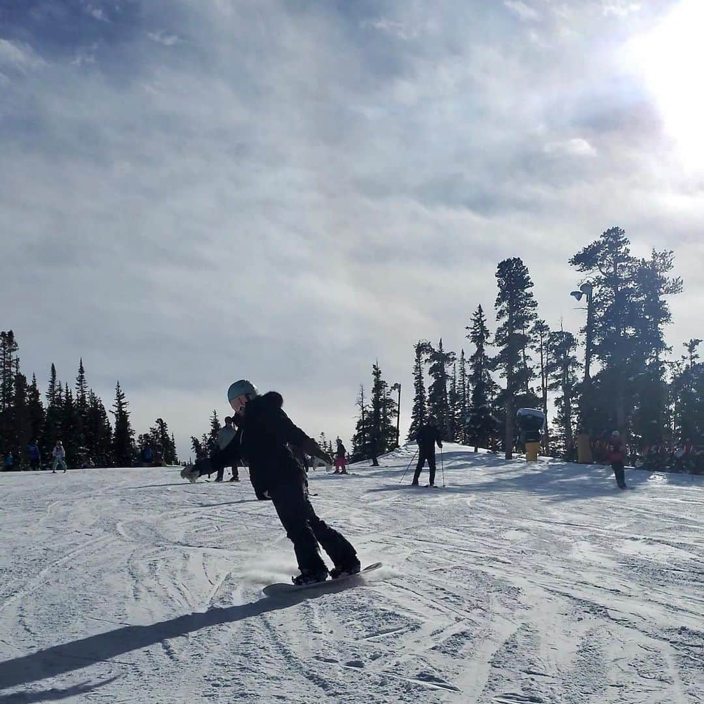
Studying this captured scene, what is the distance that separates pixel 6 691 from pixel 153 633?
1116mm

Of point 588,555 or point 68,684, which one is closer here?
point 68,684

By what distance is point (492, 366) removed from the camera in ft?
147

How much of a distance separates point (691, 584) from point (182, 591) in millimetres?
4281

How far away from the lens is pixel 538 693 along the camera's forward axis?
3.20 m

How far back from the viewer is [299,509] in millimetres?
5570

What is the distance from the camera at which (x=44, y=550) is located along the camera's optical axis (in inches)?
307

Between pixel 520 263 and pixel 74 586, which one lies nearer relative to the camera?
pixel 74 586

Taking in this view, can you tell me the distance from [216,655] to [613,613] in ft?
8.96

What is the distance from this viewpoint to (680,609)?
187 inches

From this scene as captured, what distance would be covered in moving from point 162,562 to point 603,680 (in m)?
4.79

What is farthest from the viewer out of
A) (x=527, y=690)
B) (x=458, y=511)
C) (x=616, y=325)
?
(x=616, y=325)

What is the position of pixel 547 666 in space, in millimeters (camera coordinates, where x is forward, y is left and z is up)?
(3570, -1052, -1695)

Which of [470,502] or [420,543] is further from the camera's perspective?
[470,502]

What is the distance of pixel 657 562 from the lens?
6668mm

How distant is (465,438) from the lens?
7281cm

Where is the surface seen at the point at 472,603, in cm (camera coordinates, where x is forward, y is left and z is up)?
(494, -90, -187)

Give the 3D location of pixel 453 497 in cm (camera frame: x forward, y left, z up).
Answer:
(1502, -230, -329)

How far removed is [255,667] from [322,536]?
2189 mm

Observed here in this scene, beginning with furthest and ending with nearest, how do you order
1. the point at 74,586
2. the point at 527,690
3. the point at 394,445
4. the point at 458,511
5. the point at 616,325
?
the point at 394,445, the point at 616,325, the point at 458,511, the point at 74,586, the point at 527,690

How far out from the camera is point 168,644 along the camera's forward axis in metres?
4.11

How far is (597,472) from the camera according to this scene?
2462 centimetres

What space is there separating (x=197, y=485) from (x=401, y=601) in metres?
15.2
